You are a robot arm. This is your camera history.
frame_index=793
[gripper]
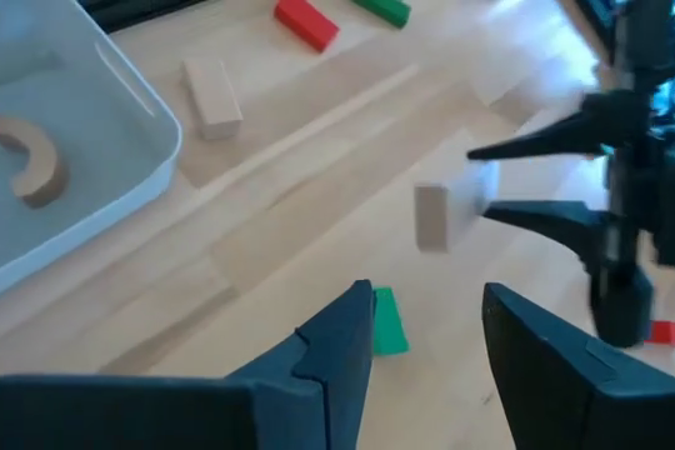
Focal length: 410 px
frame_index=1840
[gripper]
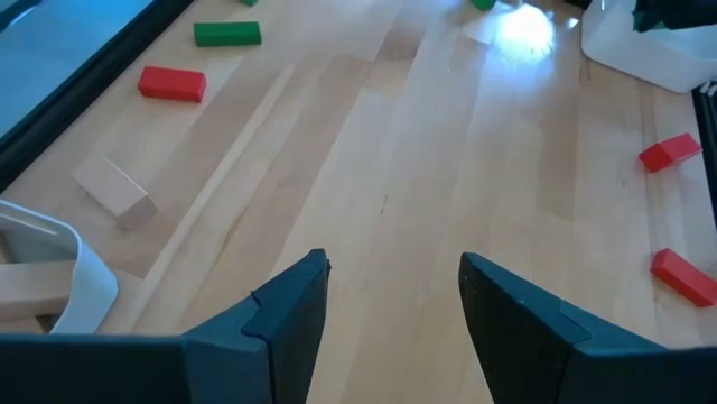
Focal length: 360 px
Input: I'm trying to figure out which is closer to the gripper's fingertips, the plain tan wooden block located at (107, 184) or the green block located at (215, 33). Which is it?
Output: the plain tan wooden block
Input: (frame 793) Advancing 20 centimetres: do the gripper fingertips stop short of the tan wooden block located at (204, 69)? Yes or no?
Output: yes
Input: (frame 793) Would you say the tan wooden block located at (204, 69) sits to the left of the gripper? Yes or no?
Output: yes
